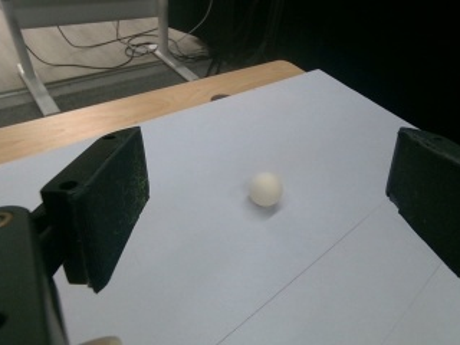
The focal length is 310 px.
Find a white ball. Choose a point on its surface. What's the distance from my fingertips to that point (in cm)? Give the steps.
Where the fingertips would meet: at (262, 159), depth ≈ 10.8 cm
White ball: at (265, 189), depth ≈ 34.9 cm
Ahead = object depth - fingertip depth = 34.9 - 10.8 = 24.1 cm
Right of the fingertips ≈ 1.4 cm
Down from the fingertips ≈ 2.3 cm
Total distance = √(ahead² + right² + down²) = √(24.1² + 1.4² + 2.3²) = 24.2 cm
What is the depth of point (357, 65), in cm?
137.4
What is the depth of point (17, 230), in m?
0.06
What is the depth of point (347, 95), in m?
0.63
